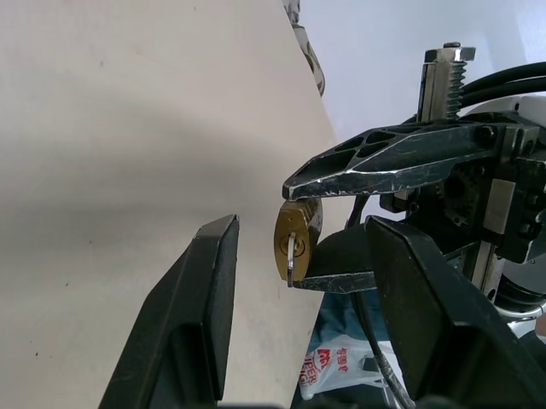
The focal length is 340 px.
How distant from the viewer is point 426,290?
66 mm

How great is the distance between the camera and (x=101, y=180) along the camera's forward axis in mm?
176

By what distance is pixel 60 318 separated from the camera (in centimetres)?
14.3

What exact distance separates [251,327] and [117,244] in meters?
0.12

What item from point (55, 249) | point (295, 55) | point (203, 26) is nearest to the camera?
point (55, 249)

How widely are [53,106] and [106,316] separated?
0.11 meters

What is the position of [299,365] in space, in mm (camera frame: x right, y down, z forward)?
(24, 143, 299)

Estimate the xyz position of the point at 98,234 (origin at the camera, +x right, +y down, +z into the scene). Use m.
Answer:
(-0.087, 0.015, 0.167)

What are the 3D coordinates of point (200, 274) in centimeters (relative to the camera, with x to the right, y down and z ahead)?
(-1.5, 1.4, 6.9)

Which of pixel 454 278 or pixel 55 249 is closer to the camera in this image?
pixel 454 278

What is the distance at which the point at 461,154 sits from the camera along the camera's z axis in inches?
4.22

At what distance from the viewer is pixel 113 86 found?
199 millimetres

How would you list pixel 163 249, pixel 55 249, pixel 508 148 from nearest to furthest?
pixel 508 148
pixel 55 249
pixel 163 249

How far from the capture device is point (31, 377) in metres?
0.13

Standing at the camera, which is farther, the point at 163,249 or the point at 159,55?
the point at 159,55

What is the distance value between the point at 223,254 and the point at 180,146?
175 mm

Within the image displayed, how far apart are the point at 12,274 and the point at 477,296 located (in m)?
0.16

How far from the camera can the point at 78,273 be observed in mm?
154

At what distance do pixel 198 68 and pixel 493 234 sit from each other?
0.24 metres

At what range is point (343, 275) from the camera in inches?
4.54

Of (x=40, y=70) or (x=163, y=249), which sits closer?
(x=40, y=70)

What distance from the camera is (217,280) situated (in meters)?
0.07

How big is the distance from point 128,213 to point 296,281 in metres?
0.12
